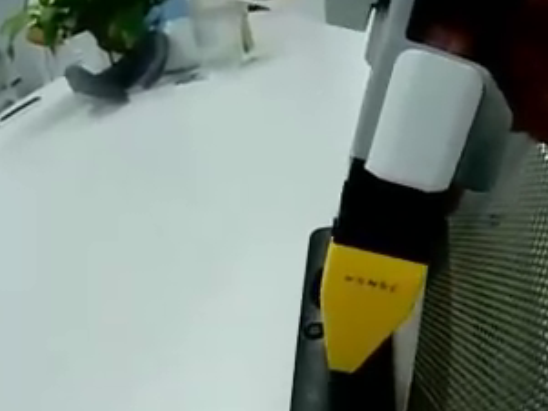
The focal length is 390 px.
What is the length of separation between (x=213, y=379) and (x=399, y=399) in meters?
0.078

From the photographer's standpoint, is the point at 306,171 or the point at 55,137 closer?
the point at 306,171

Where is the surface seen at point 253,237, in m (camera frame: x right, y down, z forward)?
(-0.012, 0.019, 0.227)

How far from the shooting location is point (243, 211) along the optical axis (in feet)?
0.824

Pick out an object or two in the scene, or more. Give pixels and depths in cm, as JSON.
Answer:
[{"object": "white table", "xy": [55, 328], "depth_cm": 19.1}]

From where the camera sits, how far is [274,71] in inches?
20.96

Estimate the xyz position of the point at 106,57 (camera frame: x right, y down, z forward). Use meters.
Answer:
(-0.300, -0.265, 0.597)

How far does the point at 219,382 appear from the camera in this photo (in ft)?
0.493

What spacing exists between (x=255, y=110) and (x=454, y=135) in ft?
1.149

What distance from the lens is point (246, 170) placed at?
0.297 meters

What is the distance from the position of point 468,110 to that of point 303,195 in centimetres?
18.7

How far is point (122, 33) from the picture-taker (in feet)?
1.874

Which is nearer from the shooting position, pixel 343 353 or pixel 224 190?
pixel 343 353

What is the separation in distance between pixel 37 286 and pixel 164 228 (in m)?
0.101

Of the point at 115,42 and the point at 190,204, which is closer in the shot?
the point at 190,204

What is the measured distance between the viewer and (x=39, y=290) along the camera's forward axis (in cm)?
22.1

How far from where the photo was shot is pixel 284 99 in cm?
42.4

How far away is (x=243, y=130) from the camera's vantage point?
1.196 feet
